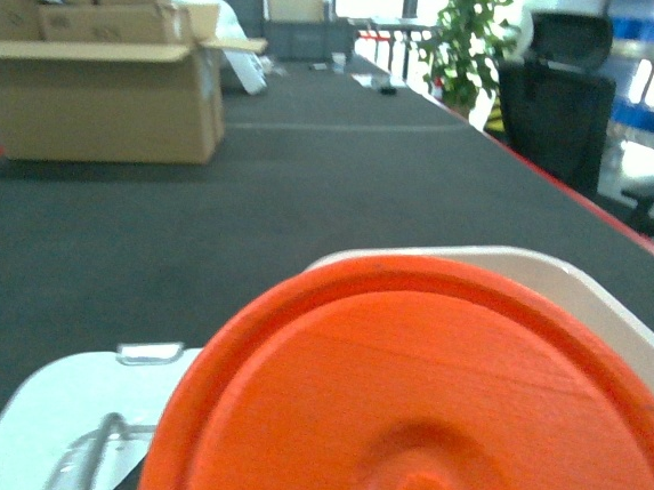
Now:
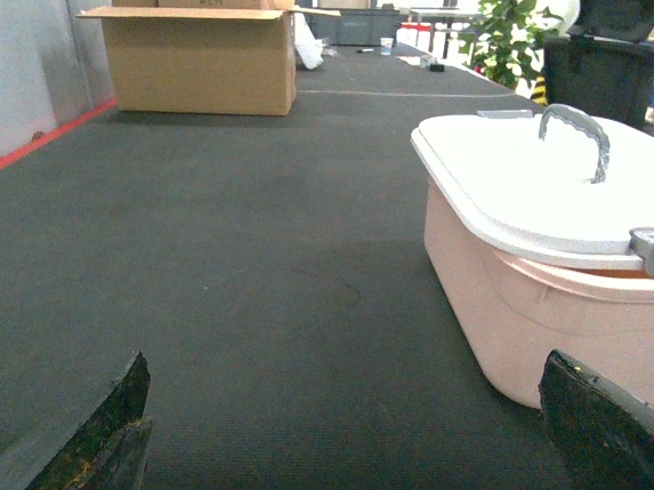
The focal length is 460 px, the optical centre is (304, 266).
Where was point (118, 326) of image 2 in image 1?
out of view
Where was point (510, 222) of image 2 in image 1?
out of view
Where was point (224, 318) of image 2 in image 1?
out of view
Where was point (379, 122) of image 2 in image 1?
[310, 172]
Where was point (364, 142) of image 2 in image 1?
[287, 203]
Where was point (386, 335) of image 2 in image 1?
out of view
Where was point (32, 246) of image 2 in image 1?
out of view
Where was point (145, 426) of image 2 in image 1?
on the gripper
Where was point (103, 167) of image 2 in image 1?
out of view
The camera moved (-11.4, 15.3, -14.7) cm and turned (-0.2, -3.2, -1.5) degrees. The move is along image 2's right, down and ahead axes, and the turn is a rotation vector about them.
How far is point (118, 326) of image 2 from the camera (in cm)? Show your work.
Match in image 1: out of view, so can't triangulate
Depth ≈ 45.2 cm
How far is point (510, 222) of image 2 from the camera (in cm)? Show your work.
Match in image 1: out of view, so can't triangulate
Depth ≈ 29.4 cm
